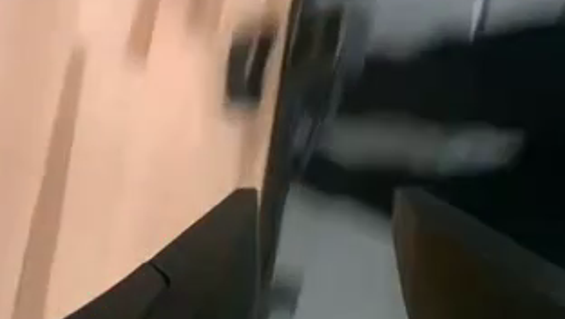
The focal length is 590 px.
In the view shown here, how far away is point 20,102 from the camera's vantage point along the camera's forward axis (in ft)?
0.95

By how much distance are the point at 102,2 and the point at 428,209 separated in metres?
0.27

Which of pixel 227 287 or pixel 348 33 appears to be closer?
pixel 227 287

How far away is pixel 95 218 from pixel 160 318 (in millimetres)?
271

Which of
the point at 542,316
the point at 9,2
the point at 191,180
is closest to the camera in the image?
the point at 542,316

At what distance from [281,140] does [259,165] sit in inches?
0.97

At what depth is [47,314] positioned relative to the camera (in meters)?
0.30

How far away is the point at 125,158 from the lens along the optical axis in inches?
12.96

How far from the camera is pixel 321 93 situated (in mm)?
391

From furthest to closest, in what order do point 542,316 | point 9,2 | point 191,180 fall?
point 191,180, point 9,2, point 542,316

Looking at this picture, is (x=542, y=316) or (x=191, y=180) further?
(x=191, y=180)

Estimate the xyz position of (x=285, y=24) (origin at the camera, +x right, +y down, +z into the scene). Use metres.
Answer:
(0.002, -0.094, 0.401)

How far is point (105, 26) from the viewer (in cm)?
31.8

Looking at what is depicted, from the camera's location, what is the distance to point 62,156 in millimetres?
305

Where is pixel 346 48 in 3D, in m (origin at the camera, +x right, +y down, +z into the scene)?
(0.041, -0.071, 0.367)

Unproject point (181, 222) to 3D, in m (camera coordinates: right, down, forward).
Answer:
(-0.060, 0.036, 0.353)

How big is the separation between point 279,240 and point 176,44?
0.15 meters

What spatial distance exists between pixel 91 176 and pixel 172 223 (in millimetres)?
58

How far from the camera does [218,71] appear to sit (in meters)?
0.37

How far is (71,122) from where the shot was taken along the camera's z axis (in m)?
0.31

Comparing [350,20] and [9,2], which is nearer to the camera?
[9,2]

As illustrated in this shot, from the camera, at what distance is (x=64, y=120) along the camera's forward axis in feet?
1.00

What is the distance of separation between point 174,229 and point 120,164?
0.172 ft
